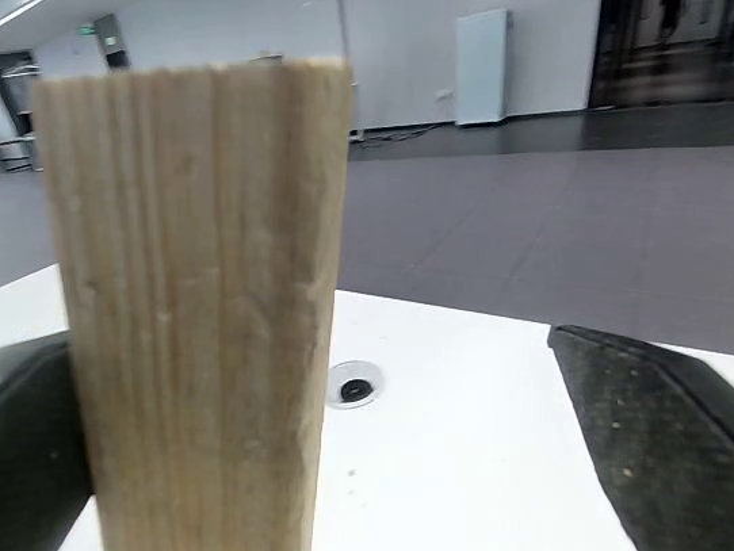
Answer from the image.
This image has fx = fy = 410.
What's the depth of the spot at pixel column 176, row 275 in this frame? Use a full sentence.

From the lens, the spot at pixel column 176, row 275 is about 2.4in away.

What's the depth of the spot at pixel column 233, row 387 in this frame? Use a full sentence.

From the lens, the spot at pixel column 233, row 387 is about 2.7in away.

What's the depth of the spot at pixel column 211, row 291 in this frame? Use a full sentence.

From the lens, the spot at pixel column 211, row 291 is about 2.4in away.

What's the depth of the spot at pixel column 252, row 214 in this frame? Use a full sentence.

From the lens, the spot at pixel column 252, row 214 is about 2.4in away.

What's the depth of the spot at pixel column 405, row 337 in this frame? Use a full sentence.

From the lens, the spot at pixel column 405, row 337 is about 14.9in away.

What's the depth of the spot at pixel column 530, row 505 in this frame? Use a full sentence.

From the lens, the spot at pixel column 530, row 505 is about 8.9in away.

